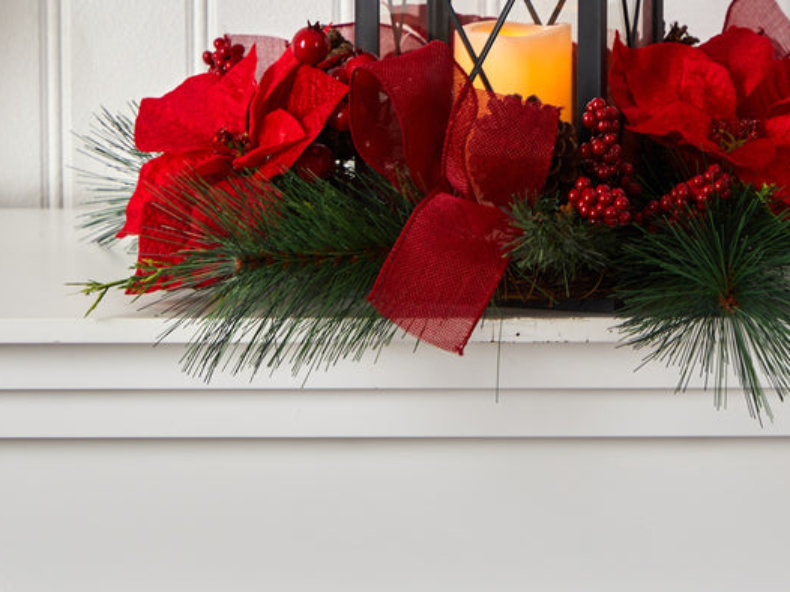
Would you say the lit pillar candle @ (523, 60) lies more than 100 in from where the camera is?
No
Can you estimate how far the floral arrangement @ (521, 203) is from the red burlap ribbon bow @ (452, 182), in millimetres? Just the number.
49
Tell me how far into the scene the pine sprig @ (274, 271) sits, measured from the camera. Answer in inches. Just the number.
55.1
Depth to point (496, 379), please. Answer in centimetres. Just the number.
142.9
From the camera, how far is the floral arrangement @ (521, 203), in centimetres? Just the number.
138.6
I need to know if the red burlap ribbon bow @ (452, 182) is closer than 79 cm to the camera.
No
